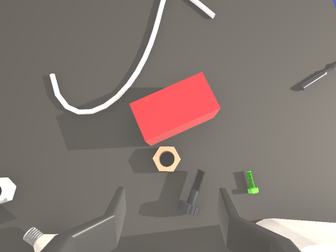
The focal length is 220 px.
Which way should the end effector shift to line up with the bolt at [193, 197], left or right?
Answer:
right
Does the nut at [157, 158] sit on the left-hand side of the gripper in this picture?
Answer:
Yes
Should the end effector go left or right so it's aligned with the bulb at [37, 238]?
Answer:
left
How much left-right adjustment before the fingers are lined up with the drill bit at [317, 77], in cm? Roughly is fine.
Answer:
right by 16
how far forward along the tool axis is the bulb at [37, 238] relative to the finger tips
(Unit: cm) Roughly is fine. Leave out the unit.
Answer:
5
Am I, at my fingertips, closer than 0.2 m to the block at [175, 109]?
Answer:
Yes
